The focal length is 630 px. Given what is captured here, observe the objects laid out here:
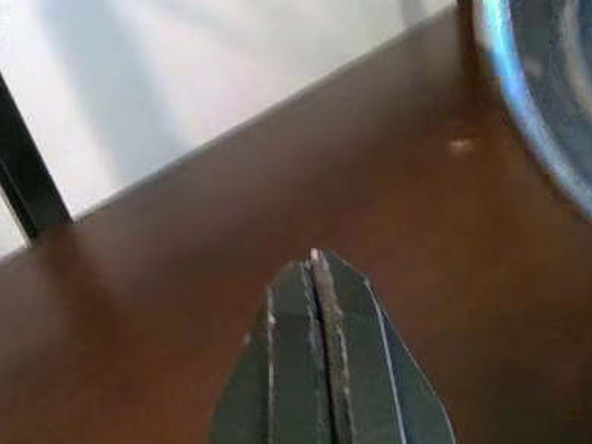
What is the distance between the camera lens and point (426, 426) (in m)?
0.075

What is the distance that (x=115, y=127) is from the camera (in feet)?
2.081

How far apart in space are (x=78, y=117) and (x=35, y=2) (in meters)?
0.113

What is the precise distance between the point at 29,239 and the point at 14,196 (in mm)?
43

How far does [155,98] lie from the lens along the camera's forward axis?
66.2 cm

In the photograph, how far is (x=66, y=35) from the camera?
58.5cm

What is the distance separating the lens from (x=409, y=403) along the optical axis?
0.077m

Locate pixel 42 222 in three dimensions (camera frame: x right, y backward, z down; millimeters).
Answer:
(-238, -572, 1)

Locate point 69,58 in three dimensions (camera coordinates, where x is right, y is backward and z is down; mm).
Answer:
(-221, -590, -159)

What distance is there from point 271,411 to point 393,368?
17 mm

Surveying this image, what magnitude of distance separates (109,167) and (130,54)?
0.121 m

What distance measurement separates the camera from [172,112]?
2.220 feet

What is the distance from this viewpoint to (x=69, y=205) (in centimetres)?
60.1

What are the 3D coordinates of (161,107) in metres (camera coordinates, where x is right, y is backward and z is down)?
(-0.146, -0.668, -0.124)

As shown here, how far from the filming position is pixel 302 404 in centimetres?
7.4

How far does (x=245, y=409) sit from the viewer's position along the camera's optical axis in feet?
0.249
